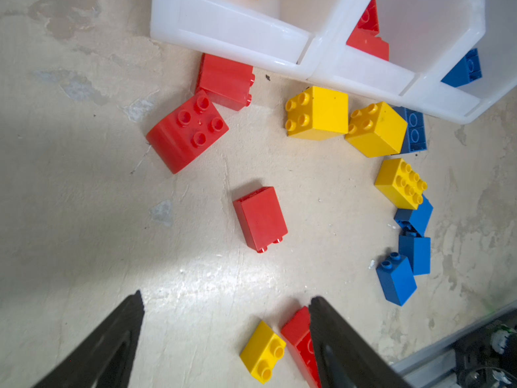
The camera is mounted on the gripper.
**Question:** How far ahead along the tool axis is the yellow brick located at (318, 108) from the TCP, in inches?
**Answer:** Looks like 4.7 in.

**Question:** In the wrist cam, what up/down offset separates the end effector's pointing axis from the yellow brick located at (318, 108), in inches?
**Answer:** Estimate: 2.3 in up.

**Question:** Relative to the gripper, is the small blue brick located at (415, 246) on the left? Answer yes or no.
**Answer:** No.

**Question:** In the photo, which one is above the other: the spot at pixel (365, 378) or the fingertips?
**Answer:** In the photo, the fingertips are above the spot at pixel (365, 378).

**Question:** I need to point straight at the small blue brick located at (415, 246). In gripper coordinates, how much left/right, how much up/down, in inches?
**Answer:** Move 7.9 in right and 3.0 in down.

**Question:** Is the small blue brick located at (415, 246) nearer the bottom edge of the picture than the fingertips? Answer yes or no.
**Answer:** No.

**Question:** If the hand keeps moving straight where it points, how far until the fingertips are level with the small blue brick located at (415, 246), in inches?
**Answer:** Roughly 4.8 in.

